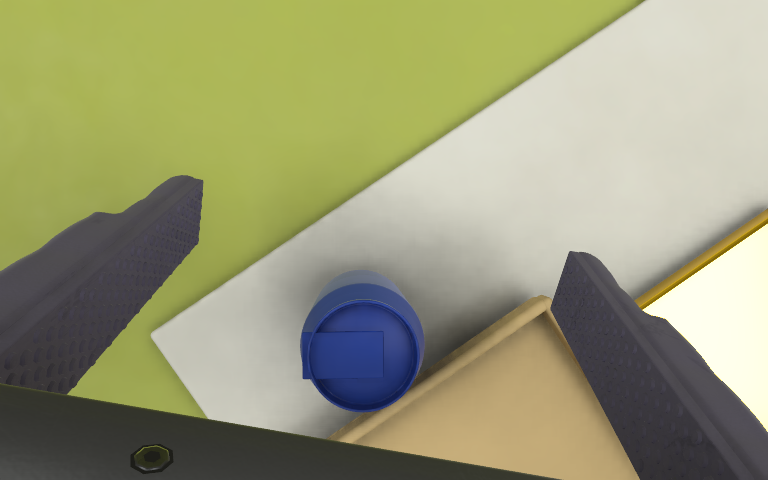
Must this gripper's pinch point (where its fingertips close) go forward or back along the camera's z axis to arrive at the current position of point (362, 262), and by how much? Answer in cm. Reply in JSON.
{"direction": "forward", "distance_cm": 5.3}

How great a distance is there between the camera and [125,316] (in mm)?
151

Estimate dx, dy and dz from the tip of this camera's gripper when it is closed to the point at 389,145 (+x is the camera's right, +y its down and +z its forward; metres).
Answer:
(0.003, -0.045, 0.058)

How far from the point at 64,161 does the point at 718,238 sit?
0.972 ft

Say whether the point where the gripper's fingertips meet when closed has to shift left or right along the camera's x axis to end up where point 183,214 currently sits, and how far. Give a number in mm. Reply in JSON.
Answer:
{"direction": "left", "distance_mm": 62}

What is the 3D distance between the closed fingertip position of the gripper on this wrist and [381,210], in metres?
0.055

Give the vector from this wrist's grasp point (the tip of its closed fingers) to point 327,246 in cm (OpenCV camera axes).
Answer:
(-2.5, 0.1, 5.2)

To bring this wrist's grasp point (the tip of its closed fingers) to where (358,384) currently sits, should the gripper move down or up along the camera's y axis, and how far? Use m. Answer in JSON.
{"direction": "down", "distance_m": 0.041}

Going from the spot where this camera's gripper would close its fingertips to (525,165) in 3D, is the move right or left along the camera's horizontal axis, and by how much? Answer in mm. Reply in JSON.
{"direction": "right", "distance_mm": 64}

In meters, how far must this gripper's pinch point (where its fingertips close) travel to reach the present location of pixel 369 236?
0.054

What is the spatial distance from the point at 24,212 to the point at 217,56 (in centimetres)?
10.9

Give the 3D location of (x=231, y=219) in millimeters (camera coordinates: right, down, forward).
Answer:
(-68, -9, 263)

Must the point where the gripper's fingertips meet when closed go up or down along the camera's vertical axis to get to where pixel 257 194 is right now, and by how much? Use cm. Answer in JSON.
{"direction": "up", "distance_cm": 2.3}

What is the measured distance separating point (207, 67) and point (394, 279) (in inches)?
4.95

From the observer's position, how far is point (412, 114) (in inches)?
10.49

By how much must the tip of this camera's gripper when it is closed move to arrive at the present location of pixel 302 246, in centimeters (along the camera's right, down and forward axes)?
(-3.6, 0.1, 5.2)

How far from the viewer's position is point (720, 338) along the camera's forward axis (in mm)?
258

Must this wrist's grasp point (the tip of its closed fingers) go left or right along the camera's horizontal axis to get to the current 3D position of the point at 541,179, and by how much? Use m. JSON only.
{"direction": "right", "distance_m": 0.071}

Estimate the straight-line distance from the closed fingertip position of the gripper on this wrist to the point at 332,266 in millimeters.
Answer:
58

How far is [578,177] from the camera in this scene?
26.6 cm
